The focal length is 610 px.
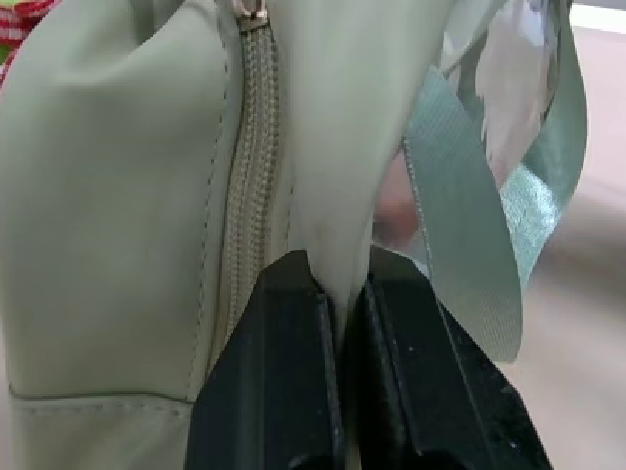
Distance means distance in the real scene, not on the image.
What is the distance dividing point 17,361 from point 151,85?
0.06 metres

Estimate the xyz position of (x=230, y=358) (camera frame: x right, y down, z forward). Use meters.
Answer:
(-0.009, 0.014, 0.067)

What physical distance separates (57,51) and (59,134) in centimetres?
1.5

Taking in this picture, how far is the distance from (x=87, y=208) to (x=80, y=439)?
0.166 feet

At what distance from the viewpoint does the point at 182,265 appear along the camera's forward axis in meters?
0.11

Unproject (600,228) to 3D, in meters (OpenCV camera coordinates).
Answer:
(0.142, -0.003, 0.307)

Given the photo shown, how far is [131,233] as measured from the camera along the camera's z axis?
4.33 inches

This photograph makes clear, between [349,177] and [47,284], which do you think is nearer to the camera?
[349,177]

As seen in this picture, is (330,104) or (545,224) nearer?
(330,104)

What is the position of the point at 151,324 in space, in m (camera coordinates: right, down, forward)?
(-0.031, 0.017, 0.114)

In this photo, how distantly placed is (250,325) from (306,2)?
0.05 m

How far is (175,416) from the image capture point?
0.12m

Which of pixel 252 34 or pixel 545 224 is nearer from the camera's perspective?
pixel 252 34

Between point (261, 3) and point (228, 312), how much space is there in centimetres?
5.5

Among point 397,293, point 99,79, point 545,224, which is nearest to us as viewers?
point 397,293

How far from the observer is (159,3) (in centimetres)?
11.7

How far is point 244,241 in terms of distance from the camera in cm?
10.9

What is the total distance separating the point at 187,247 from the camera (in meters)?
0.11

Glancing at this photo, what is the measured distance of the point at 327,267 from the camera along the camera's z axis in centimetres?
7.8

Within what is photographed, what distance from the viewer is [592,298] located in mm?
265

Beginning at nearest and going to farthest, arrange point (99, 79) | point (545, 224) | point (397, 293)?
point (397, 293) → point (99, 79) → point (545, 224)

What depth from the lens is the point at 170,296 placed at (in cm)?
11.3

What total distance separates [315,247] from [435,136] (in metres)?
0.04
